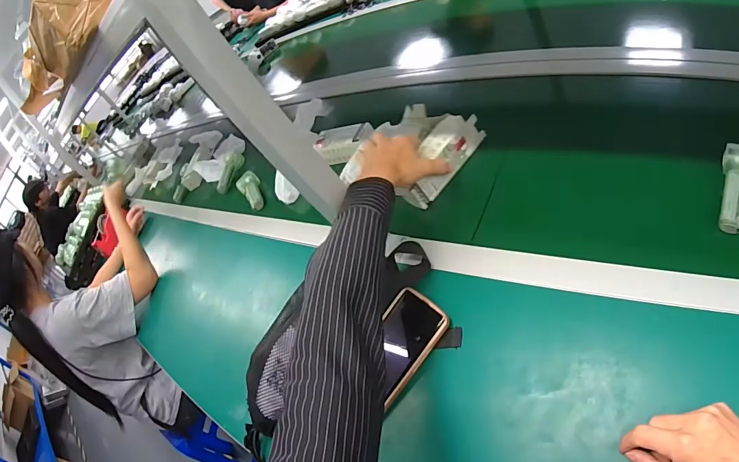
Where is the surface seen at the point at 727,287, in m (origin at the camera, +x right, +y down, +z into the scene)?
(0.354, 0.059, 0.307)

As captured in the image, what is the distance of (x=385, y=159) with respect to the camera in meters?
0.535

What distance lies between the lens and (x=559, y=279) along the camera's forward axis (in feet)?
1.371

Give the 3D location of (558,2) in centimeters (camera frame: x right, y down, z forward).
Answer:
(47.2, -64.3, 95.1)

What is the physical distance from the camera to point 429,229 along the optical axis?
1.981 feet

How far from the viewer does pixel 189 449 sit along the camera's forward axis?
112.4cm

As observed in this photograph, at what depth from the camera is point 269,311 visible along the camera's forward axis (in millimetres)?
691

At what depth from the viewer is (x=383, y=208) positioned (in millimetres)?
467

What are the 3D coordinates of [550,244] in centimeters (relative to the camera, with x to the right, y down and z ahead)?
(21.6, 1.6, 47.1)

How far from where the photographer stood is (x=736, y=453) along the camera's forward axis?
20.1 cm

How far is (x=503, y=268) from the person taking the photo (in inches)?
18.58

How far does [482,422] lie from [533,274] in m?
0.176

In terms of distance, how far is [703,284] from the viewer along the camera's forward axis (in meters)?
0.325
